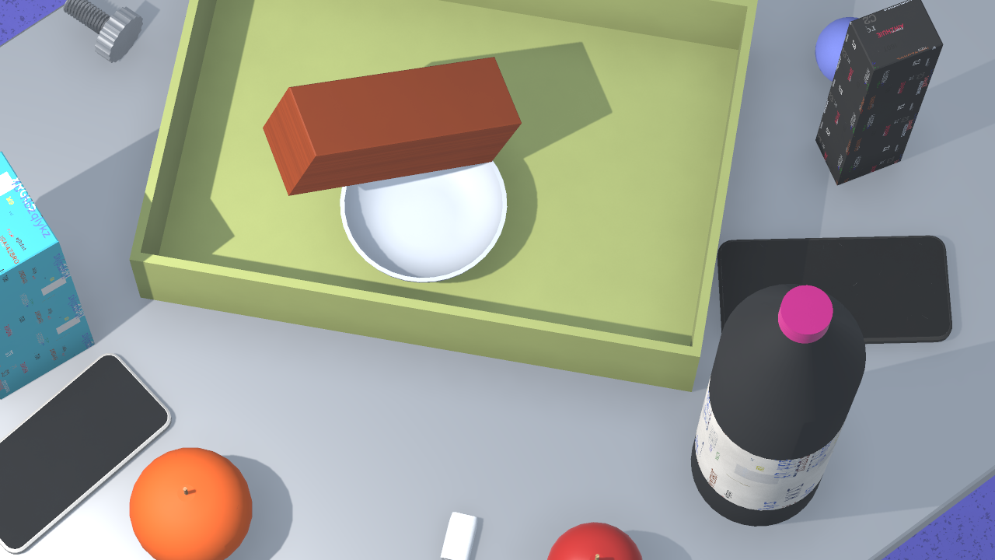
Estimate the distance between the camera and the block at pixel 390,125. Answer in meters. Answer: 1.98 metres
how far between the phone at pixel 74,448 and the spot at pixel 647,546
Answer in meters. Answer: 0.39 metres
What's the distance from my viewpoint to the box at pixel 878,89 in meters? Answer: 1.95 metres
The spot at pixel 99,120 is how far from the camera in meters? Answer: 2.11 metres
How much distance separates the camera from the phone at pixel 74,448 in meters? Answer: 2.02 metres
